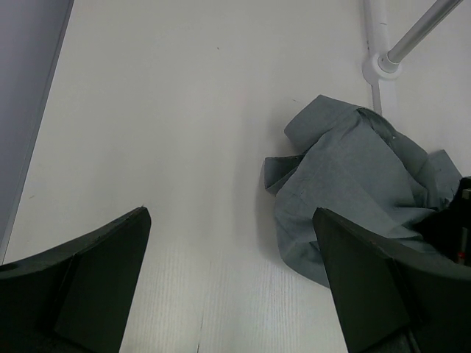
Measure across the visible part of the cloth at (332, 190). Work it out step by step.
Physical span ≈ 22.3 cm
Edge pixels: (274, 158), (422, 240)
Apparent span = √((422 - 274)² + (240 - 158)²) = 169 px
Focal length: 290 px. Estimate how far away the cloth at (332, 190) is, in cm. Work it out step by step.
Depth = focal length × physical span / apparent span = 290 × 22.3 / 169 = 38.3 cm
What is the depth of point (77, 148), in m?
0.438
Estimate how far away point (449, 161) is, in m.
0.446
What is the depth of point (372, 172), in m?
0.372
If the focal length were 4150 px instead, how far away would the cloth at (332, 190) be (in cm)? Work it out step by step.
Depth = focal length × physical span / apparent span = 4150 × 22.3 / 169 = 547.6 cm
